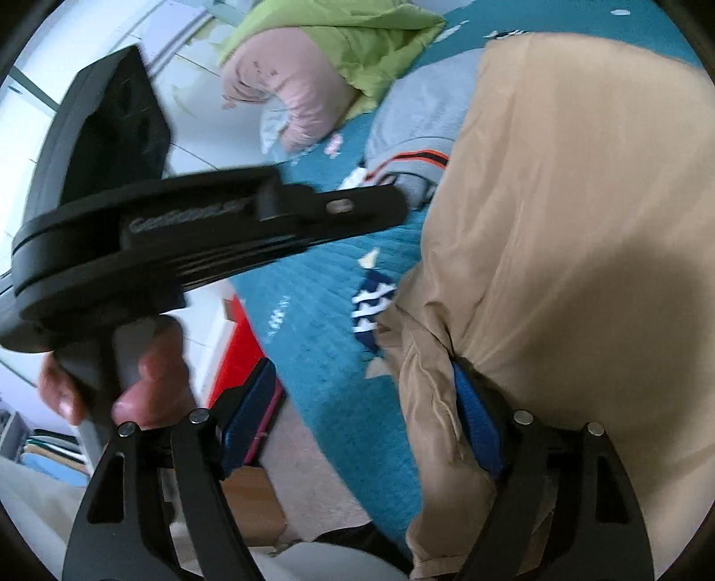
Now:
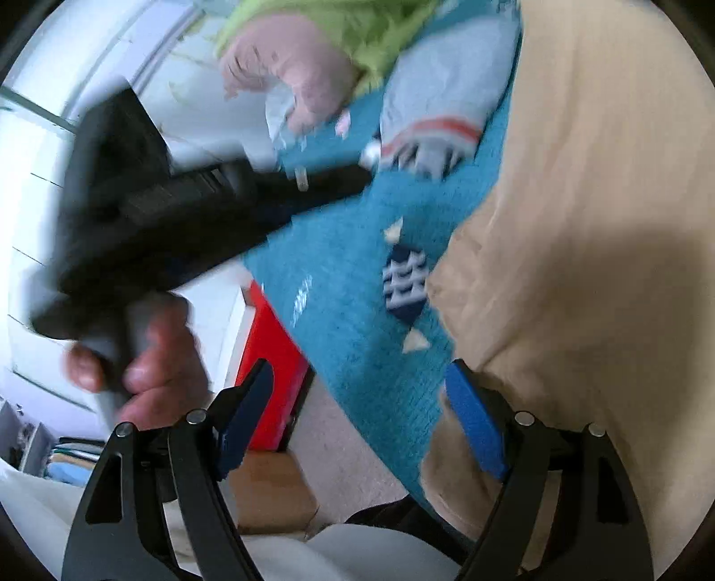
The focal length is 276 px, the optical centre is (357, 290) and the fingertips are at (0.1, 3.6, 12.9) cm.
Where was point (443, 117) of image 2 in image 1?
[423, 149]
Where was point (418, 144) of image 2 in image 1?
[397, 174]
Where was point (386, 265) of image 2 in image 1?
[357, 292]
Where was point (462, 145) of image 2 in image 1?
[438, 178]
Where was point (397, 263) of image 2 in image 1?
[367, 291]
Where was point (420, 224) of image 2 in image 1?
[393, 254]
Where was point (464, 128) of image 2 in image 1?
[440, 163]
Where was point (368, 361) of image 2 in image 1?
[334, 385]
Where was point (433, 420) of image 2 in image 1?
[389, 446]
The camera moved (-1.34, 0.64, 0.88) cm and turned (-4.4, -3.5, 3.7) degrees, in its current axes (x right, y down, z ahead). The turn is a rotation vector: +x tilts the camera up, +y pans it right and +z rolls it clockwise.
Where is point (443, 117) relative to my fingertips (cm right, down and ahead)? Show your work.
In image 1: (423, 149)
Lens distortion: too large to triangulate
Estimated depth ≈ 24.2 cm
Right of the camera ≈ 9.1 cm
Down from the camera ≈ -18.5 cm
Offset = (right, down, depth) - fingertips = (9.1, -18.5, 24.2) - (0.1, 3.6, 12.9) = (9.0, -22.1, 11.3) cm
Would the fingertips close on that exact spot? no
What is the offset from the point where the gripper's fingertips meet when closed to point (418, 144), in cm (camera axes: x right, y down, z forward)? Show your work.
In image 1: (397, 174)
Lens distortion: too large to triangulate
Estimated depth ≈ 26.8 cm
Right of the camera ≈ 6.7 cm
Down from the camera ≈ -16.1 cm
Offset = (right, down, depth) - fingertips = (6.7, -16.1, 26.8) - (0.1, 3.6, 12.9) = (6.6, -19.7, 13.9) cm
Would the fingertips close on that exact spot? no
